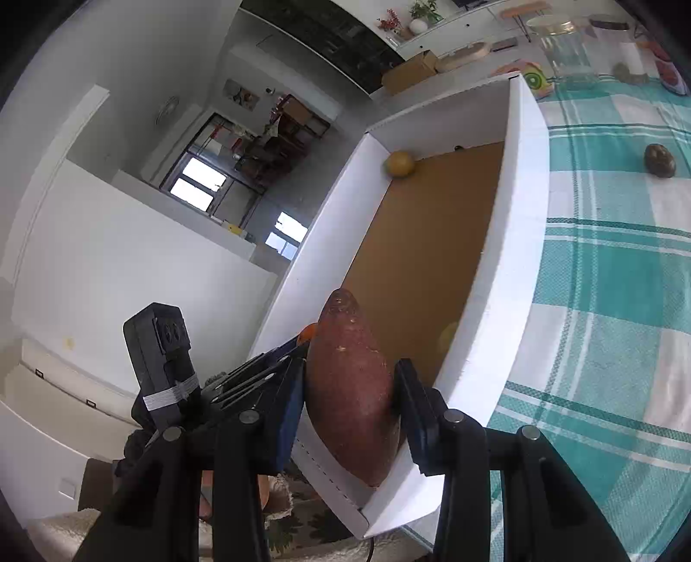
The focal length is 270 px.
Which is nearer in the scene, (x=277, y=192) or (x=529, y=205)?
(x=529, y=205)

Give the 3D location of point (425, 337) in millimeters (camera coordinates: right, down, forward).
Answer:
(83, 44, 279)

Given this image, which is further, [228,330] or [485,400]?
[228,330]

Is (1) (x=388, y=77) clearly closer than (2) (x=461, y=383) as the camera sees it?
No

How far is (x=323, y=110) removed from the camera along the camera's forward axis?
3.480m

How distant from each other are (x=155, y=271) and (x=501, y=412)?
6.410 feet

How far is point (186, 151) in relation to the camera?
12.438 ft

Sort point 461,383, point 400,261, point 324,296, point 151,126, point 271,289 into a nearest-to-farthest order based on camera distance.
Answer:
point 461,383 < point 400,261 < point 324,296 < point 271,289 < point 151,126

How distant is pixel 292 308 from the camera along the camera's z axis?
392 mm

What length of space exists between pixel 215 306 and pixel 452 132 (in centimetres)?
187.2

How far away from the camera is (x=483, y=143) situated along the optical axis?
1.017ft

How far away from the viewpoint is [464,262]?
27.9 centimetres

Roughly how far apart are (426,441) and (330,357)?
5.0 cm

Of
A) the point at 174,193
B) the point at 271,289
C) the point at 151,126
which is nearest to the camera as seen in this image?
the point at 271,289

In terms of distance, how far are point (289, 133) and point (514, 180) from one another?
14.316ft

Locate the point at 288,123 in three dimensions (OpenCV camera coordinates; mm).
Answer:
(-950, -2715, 3444)

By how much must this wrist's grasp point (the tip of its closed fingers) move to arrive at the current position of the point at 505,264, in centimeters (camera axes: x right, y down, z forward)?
(9.8, -5.7, 1.8)

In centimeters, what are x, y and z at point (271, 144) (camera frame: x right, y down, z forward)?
(-124.4, -245.2, 363.3)

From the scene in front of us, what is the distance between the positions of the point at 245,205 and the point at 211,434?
5.331m

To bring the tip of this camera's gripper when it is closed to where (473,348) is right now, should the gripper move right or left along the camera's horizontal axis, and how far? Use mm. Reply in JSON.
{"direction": "right", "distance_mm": 71}

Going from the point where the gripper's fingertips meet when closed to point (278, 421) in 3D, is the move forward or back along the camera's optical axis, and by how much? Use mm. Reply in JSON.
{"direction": "back", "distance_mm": 57}

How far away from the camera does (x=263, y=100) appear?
3.393m

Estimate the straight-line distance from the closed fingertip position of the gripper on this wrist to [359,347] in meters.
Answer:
0.029

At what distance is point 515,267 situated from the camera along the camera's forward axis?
162mm

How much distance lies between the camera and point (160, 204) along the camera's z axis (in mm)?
2185

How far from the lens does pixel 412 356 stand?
28.1cm

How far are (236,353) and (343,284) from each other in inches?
72.06
